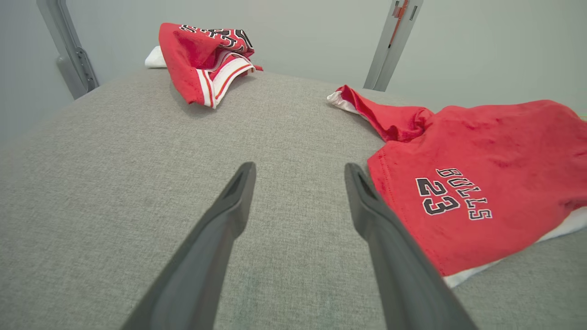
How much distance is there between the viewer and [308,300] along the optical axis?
0.146 metres

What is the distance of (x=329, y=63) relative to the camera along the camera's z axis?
27.62 inches

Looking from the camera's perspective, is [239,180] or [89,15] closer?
[239,180]

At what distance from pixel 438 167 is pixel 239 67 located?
0.300m

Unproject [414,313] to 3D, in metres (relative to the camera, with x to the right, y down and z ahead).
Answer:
(0.028, 0.037, 0.051)

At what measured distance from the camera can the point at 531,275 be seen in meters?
0.174

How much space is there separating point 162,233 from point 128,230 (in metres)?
0.026

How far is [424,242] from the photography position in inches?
6.58

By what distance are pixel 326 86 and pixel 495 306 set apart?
0.357 m

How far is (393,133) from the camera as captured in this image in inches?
10.55

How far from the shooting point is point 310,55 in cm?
69.1

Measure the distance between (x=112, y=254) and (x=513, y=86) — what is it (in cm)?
101.5

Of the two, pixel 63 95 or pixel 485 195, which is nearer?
pixel 485 195

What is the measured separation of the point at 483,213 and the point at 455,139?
95 mm

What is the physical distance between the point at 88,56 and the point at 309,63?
0.756 metres

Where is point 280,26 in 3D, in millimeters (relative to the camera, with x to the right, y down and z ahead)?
(-41, -372, 649)

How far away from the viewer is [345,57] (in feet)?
2.249

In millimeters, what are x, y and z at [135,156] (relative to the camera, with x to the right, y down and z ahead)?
(-155, 2, 214)

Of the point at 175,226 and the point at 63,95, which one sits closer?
the point at 175,226

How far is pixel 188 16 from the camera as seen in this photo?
2.127 feet

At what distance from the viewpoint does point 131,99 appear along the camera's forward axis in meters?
0.293

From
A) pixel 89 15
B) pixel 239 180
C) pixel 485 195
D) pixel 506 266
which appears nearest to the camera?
pixel 239 180

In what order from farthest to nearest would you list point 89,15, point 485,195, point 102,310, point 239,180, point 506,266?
point 89,15 → point 485,195 → point 506,266 → point 102,310 → point 239,180
